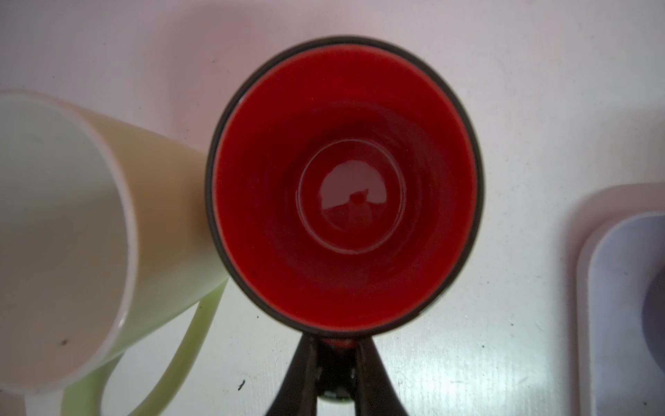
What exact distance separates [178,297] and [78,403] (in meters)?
0.043

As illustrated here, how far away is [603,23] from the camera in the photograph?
5.36 inches

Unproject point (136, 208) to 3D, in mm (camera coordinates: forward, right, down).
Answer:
(63, -54, 1)

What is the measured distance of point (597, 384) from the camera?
138 mm

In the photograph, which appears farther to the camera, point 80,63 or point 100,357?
point 80,63

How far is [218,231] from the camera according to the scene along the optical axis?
76mm

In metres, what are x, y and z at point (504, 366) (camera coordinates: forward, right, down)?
(0.146, 0.107, 0.096)

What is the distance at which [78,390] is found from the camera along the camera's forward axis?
77mm

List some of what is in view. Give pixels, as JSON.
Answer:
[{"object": "pale-green mug", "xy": [72, 223]}]

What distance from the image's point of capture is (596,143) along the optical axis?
13.7 cm

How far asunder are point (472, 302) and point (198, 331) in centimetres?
16.4

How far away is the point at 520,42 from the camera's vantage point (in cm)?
14.2

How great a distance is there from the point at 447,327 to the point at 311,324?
11.7cm

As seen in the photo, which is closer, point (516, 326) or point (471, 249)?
point (471, 249)

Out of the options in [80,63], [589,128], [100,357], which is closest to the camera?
[100,357]

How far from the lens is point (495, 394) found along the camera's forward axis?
0.147m

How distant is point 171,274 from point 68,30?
238 millimetres

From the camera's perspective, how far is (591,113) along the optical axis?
0.451ft
